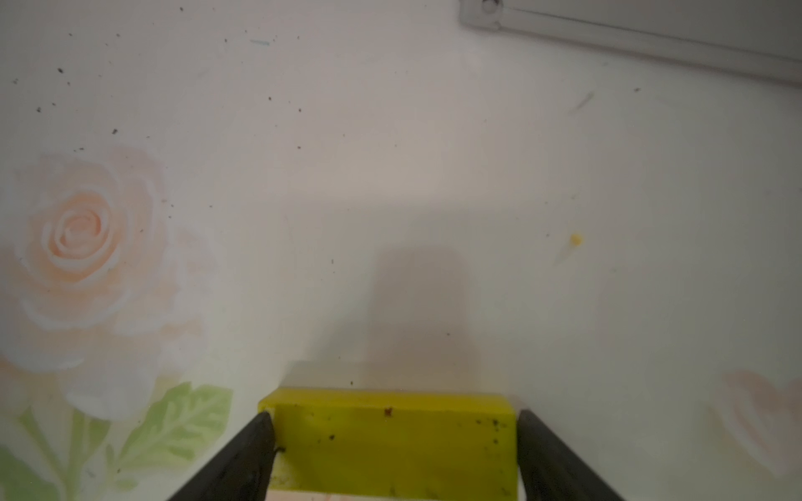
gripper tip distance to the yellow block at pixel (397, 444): 7 mm.
